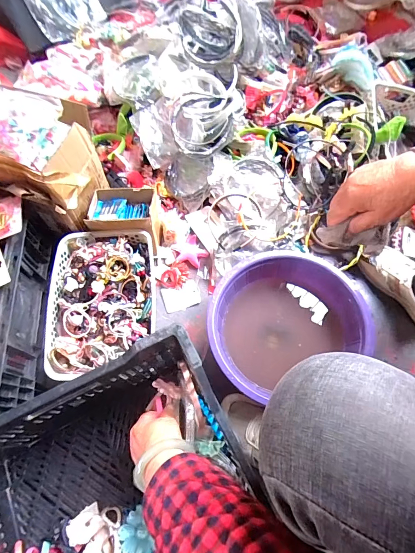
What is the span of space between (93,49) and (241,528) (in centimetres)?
123.9

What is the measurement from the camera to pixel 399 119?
0.72 meters

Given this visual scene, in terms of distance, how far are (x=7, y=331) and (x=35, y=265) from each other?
170mm

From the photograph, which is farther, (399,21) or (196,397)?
(399,21)

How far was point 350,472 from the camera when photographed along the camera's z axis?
0.628 feet

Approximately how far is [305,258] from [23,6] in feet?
3.72

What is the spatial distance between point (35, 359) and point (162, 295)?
10.83 inches

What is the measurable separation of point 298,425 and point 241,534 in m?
0.13

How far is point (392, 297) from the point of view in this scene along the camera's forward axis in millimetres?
722

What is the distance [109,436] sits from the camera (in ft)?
2.00

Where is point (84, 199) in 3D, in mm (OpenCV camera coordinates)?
(-258, -162, 690)

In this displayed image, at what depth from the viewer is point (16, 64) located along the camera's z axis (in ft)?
3.67

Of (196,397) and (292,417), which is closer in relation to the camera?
(292,417)

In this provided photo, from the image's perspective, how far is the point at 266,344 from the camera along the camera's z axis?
0.67 m

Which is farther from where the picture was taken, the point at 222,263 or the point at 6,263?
the point at 222,263

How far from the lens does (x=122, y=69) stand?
874 mm

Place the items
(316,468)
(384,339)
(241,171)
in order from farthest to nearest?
1. (241,171)
2. (384,339)
3. (316,468)

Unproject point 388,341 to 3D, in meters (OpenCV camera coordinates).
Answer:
(0.381, 0.138, 0.695)

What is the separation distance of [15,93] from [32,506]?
2.360 ft

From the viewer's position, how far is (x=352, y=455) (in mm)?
194

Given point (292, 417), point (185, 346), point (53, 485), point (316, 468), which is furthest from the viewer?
point (53, 485)

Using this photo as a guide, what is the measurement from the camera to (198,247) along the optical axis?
2.517 feet

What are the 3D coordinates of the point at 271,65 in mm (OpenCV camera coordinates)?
(183, -603, 946)
